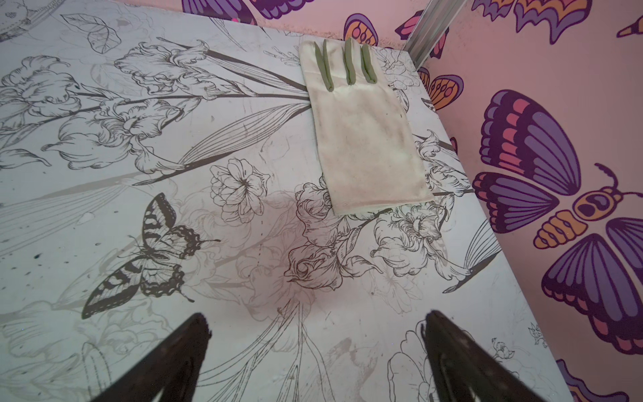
The cloth glove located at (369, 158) is located 20.9 cm from the end effector's fingertips.
